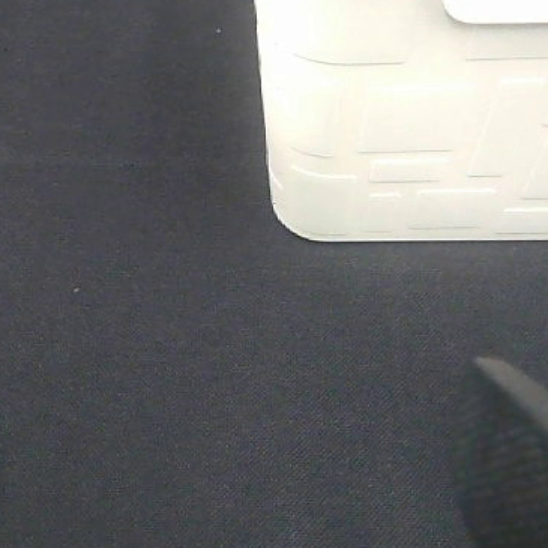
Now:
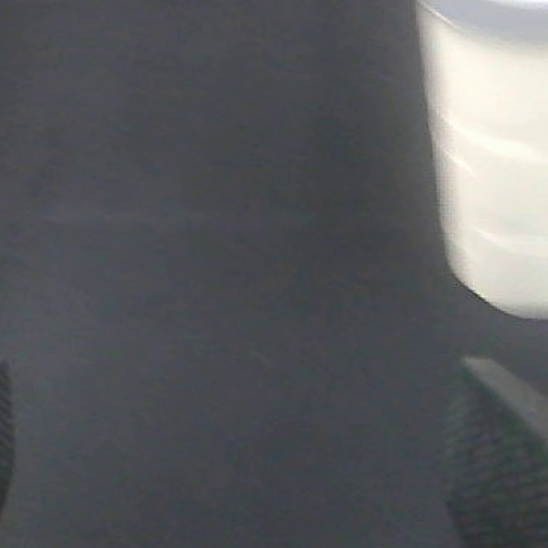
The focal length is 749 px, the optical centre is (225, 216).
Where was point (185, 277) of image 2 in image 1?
[10, 216]
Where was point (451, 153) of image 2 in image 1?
[273, 87]
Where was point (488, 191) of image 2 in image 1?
[306, 124]
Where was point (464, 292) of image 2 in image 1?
[285, 230]
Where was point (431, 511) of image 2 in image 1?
[247, 429]
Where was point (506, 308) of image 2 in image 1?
[322, 244]
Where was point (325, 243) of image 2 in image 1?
[155, 185]
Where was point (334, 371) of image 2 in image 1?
[159, 305]
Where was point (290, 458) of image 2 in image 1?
[113, 389]
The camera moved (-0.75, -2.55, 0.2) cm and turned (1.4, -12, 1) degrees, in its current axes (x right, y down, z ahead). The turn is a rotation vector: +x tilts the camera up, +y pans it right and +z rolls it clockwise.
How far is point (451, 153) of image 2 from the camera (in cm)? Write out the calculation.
Match in image 1: (273, 87)
Lens distortion: small
Without the rotation = (273, 87) rotated by (-1.4, 12, -1) degrees = (432, 99)
Disparity in y = 99 - 153 = -54 px
Pixels from centre = 99 - 216 = -117 px
Depth = (focal length × move down - pixels from centre × move ahead) / disparity = (749 × (-2.55) - (-117) × 0.2) / (-54) = (-1909.95 - (-23.4)) / (-54) = -1886.55 / (-54) = 34.9 cm
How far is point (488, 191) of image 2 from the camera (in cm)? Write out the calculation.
Match in image 1: (306, 124)
Lens distortion: small
Without the rotation = (306, 124) rotated by (-1.4, 12, -1) degrees = (469, 136)
Disparity in y = 136 - 191 = -55 px
Pixels from centre = 136 - 216 = -80 px
Depth = (focal length × move down - pixels from centre × move ahead) / disparity = (749 × (-2.55) - (-80) × 0.2) / (-55) = (-1909.95 - (-16)) / (-55) = -1893.95 / (-55) = 34.4 cm
